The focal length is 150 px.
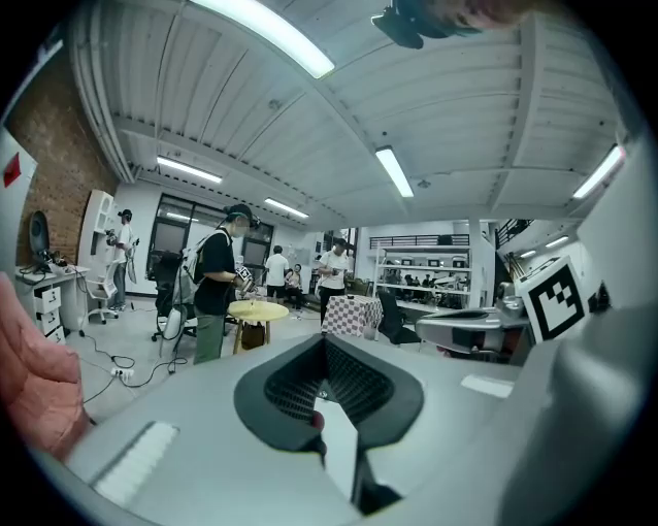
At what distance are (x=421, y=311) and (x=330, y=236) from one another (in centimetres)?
413.2

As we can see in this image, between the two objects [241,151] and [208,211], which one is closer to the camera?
[241,151]

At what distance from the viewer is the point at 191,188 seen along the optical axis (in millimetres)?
2913

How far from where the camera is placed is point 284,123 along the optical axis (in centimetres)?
152.1

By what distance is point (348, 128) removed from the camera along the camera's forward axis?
1.32 meters

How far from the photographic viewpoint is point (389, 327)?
1.85m

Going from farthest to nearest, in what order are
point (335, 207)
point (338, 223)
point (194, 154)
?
point (338, 223), point (335, 207), point (194, 154)

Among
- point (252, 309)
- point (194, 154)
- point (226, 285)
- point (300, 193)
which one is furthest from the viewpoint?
point (300, 193)

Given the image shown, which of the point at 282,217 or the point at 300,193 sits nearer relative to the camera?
the point at 300,193

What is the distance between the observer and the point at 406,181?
1944 mm

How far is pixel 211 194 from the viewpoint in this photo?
3367mm

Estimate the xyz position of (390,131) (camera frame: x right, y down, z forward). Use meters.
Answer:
(0.764, -1.613, 1.501)

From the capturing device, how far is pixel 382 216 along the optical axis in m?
4.22

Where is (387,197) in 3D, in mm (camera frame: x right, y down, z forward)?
(1295, -1448, 3187)

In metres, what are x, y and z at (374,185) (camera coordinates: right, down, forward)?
(0.898, -1.514, 2.782)

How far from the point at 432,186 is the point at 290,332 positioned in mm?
3759

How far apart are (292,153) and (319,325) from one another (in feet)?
10.77

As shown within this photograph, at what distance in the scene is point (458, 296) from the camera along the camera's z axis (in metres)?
3.07

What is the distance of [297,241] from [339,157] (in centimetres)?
369.9

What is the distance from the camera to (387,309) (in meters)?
1.93

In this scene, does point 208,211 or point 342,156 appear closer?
point 342,156

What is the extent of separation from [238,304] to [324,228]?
419.0 cm

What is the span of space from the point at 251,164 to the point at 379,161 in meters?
2.19
